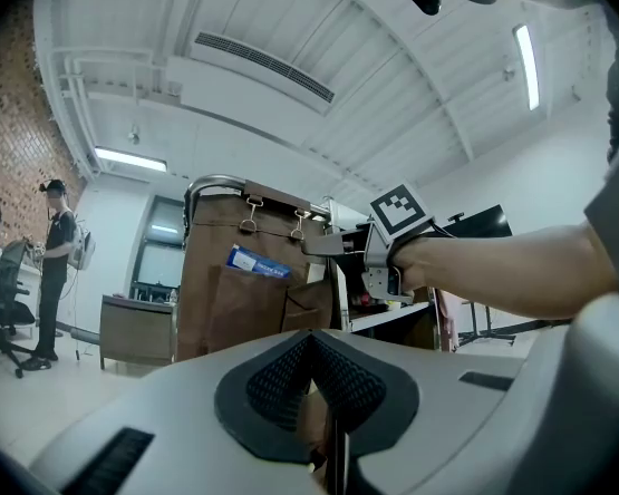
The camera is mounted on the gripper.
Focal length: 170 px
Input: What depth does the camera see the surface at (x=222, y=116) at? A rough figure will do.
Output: 159 centimeters
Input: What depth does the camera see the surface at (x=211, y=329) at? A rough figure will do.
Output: 21 centimeters
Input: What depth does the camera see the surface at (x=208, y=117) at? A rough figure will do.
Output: 160 centimeters
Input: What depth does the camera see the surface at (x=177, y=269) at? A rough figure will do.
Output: 263 centimeters
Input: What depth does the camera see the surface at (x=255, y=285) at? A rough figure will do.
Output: 24 centimeters
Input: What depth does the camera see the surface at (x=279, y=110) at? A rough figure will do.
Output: 148 centimeters
